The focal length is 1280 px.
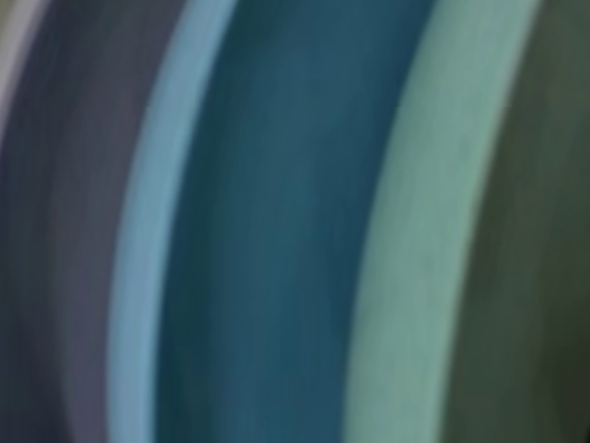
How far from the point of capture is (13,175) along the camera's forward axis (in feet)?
0.57

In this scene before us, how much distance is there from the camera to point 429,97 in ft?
0.48

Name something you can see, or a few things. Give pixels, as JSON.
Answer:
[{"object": "green plate", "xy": [572, 231]}]

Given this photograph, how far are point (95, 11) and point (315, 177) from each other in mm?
45

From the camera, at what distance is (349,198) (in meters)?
0.16

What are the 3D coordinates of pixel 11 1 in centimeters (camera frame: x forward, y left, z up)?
(20.8, 4.6, 3.6)

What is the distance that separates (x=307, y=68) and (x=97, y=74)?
3.7 centimetres

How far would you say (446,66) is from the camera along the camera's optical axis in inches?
5.74

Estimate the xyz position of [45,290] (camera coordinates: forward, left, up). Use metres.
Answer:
(0.177, 0.035, -0.010)

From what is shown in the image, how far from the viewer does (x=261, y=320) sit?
0.15 meters

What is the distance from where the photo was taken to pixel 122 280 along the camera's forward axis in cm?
16.1

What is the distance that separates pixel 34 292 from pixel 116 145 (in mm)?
23

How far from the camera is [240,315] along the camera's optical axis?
153mm

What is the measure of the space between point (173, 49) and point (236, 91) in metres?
0.02

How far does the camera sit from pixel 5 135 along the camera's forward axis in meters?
0.17
